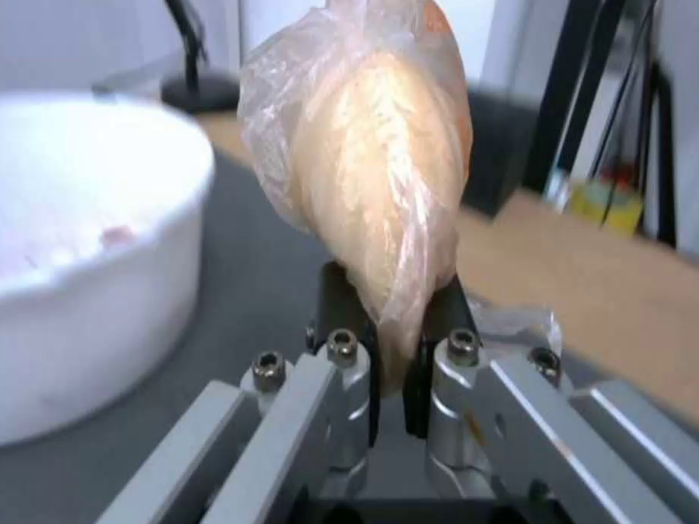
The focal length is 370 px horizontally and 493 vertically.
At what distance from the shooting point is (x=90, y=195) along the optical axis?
0.334 meters

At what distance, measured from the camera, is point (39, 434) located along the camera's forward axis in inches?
8.68

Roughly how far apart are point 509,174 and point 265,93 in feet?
1.343

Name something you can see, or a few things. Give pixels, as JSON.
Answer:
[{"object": "bun", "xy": [378, 180]}]

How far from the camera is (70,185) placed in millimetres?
327

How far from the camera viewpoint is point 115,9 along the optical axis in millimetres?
880

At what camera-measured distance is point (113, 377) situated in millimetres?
222

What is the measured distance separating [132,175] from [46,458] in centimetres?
19.0

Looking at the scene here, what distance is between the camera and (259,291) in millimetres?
326

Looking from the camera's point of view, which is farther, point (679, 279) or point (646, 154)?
point (646, 154)

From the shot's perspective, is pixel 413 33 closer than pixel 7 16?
Yes

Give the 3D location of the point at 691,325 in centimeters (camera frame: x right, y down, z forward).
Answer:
(32.2, 4.5, 34.8)

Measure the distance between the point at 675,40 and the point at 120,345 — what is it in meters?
2.677

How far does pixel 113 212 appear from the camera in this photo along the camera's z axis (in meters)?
0.340

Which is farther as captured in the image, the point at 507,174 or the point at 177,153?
the point at 507,174

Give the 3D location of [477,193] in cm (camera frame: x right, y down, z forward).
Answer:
(16.0, -6.5, 46.3)

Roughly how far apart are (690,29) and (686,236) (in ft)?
2.768

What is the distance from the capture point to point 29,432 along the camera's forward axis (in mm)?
216
